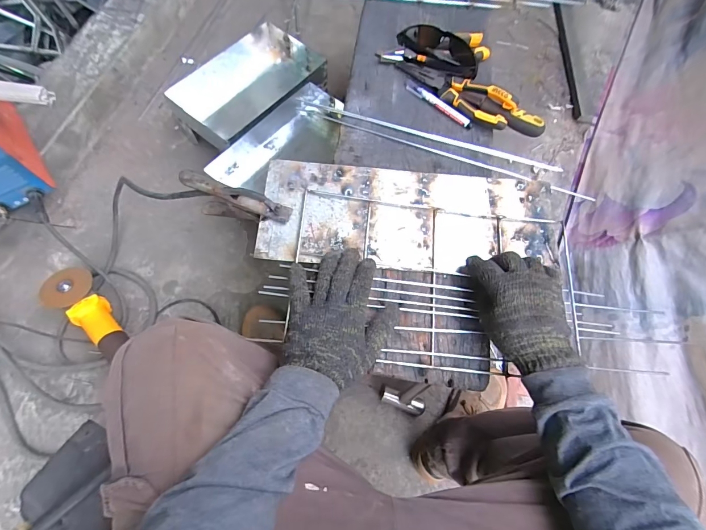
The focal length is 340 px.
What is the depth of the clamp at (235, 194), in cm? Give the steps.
Edges: (178, 173), (289, 218)
Real size across the view ~ 17.8 cm
Size in pixels = sqrt((289 - 178)**2 + (218 - 173)**2) = 120 px
Distance from the camera = focal length * real size / size in pixels = 340 * 17.8 / 120 = 50.4 cm
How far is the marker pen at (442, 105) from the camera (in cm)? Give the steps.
Edges: (406, 83), (470, 126)
Real size across the view ~ 12.8 cm
Size in pixels = sqrt((470 - 406)**2 + (126 - 83)**2) = 77 px
Distance from the camera = focal length * real size / size in pixels = 340 * 12.8 / 77 = 56.5 cm
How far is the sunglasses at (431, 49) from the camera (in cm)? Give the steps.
Edges: (396, 35), (477, 65)
Real size across the view ~ 14.3 cm
Size in pixels = sqrt((477 - 396)**2 + (65 - 35)**2) = 86 px
Distance from the camera = focal length * real size / size in pixels = 340 * 14.3 / 86 = 56.5 cm
